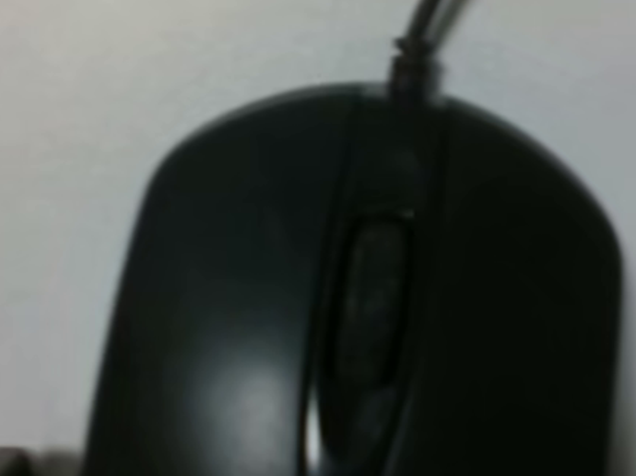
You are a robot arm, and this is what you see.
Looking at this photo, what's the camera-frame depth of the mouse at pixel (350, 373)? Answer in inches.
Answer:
3.7 inches, roughly.
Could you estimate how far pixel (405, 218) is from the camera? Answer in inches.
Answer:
I'd say 3.8 inches.
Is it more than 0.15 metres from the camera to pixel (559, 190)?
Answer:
No
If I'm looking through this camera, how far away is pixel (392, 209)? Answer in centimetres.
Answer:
About 9.6 centimetres.
